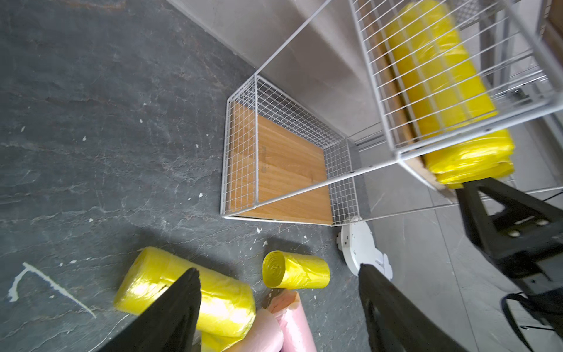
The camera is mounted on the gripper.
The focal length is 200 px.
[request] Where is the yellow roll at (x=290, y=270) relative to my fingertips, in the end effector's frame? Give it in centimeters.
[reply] It's 1.4 cm to the right, 16.8 cm down and 13.3 cm forward.
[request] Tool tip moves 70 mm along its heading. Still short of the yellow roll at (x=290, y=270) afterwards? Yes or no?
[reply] yes
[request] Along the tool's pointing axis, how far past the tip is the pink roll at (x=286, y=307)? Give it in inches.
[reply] Approx. 4.2 in.
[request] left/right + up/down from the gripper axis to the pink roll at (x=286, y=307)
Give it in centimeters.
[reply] The in-plane displacement from the gripper axis to the pink roll at (x=286, y=307) amounts to 0.8 cm to the right and 20.8 cm down.
